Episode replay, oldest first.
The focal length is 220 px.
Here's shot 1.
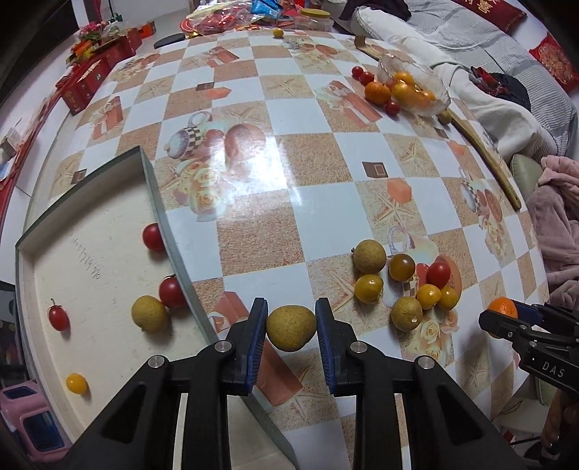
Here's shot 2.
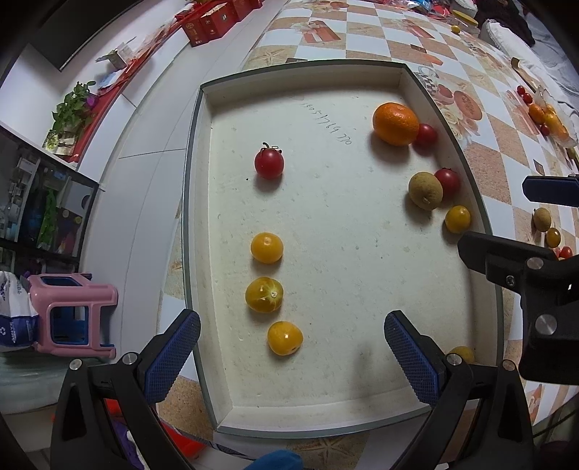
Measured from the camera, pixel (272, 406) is 14 cm away.
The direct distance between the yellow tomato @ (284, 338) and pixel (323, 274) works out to 5 cm.
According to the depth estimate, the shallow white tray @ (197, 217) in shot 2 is 15 cm from the camera.
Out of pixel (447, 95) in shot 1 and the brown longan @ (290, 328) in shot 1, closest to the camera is the brown longan @ (290, 328) in shot 1.
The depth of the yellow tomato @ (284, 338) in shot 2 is 13 cm.
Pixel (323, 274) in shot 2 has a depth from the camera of 15 cm.
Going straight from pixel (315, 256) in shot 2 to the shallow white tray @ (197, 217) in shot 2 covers 9 cm.
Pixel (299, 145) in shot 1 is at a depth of 21 cm.
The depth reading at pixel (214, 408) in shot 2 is 11 cm.
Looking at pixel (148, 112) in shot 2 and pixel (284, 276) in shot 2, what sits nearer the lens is pixel (284, 276) in shot 2.
